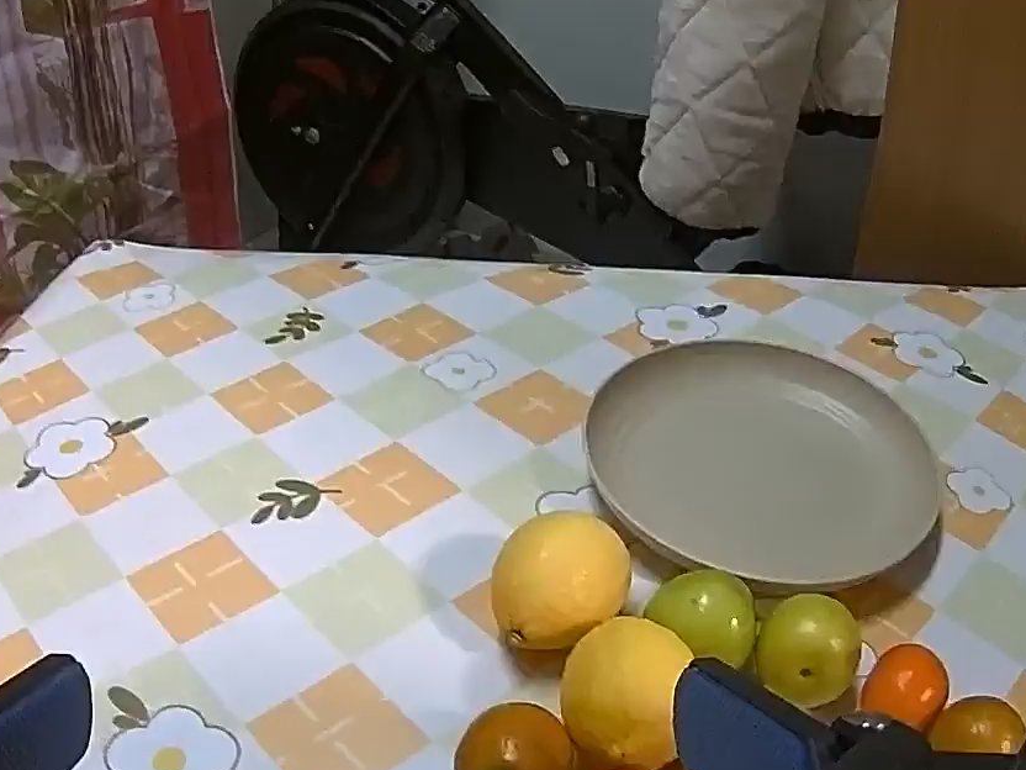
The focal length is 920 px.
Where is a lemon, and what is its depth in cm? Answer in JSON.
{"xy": [559, 568], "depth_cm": 36.7}
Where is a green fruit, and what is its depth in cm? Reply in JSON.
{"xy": [709, 606], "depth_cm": 35.5}
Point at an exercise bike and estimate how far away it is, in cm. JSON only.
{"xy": [368, 138], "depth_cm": 141.0}
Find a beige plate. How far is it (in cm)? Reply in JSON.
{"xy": [757, 462], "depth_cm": 47.0}
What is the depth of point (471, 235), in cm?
157.7
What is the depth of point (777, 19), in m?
0.80
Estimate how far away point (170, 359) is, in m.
0.59
